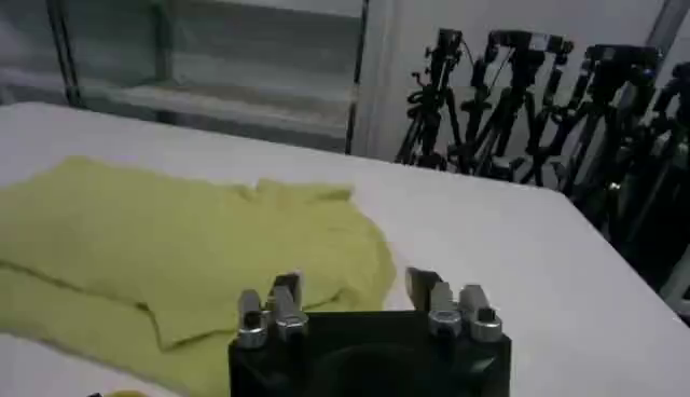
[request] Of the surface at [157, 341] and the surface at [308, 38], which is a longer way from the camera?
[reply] surface at [308, 38]
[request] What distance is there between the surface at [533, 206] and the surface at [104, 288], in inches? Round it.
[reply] 24
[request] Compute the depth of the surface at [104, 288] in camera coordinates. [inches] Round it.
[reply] 13
